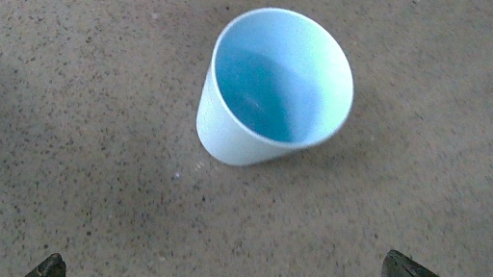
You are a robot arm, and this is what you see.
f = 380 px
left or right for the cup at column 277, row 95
right

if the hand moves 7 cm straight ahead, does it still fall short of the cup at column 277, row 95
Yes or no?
Yes.

